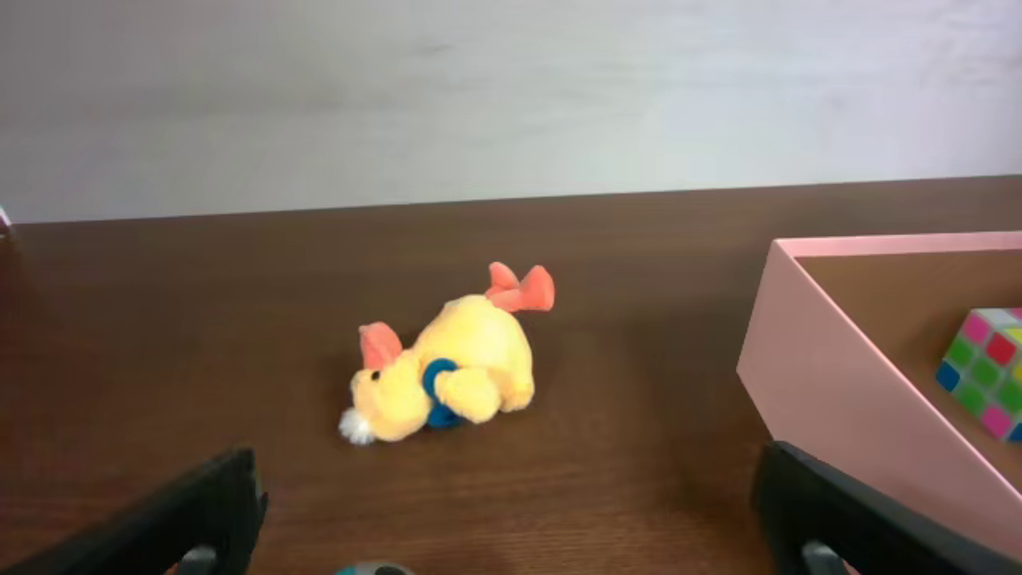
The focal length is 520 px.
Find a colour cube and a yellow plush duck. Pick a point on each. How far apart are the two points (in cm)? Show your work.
Colour cube: at (981, 366), depth ≈ 31.1 cm
Yellow plush duck: at (435, 384), depth ≈ 29.8 cm
Gap across the image ≈ 32.8 cm
Depth gap = 31.1 − 29.8 = 1.3 cm
Total distance = √(gap across the image² + depth gap²) = √(32.8² + 1.3²) = 32.8 cm
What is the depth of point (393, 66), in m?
0.547
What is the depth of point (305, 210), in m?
0.619
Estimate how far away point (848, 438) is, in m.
0.240
